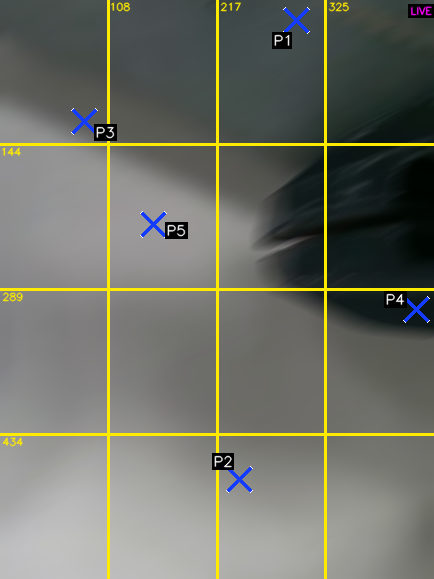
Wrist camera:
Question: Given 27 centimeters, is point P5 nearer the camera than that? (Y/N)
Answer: Y.

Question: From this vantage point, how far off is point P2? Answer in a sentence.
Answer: In camera coordinates, point P2 has a depth of 15.4 centimeters.

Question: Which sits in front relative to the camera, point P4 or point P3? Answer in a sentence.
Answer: Of the two, point P4 and point P3, the one nearest the camera is point P4.

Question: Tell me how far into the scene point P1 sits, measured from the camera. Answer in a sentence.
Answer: The estimated depth of point P1 from the camera is 7.0 centimeters.

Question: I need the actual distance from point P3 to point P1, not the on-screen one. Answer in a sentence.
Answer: The distance from point P3 to point P1 is 7.5 centimeters.

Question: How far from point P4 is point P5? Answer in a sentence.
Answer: The vector from point P5 to point P4 has a length of 8.9 centimeters.

